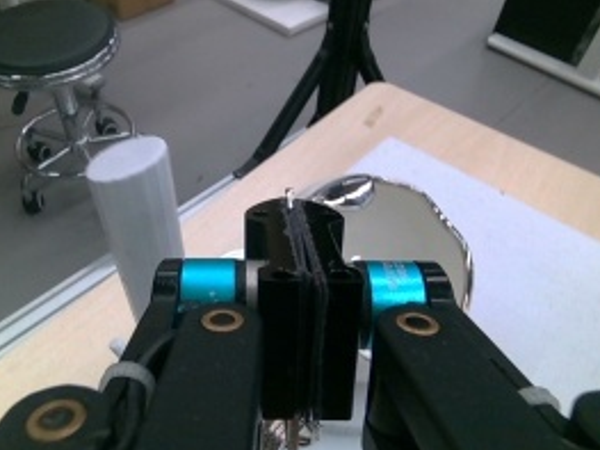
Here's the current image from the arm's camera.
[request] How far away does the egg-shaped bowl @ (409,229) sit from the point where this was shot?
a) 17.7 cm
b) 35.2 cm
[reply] b
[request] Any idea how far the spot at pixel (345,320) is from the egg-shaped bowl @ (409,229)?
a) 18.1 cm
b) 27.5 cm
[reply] b
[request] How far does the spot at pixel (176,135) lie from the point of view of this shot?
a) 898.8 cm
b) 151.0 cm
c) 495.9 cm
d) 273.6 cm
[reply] b
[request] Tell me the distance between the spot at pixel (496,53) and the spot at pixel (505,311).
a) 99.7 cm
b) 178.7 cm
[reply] b
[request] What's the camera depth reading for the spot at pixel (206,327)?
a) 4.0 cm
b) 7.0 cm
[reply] b
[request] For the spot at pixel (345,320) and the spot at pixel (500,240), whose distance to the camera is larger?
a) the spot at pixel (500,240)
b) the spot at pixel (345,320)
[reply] a
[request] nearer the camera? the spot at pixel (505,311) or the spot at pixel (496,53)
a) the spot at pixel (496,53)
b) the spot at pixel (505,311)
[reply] b
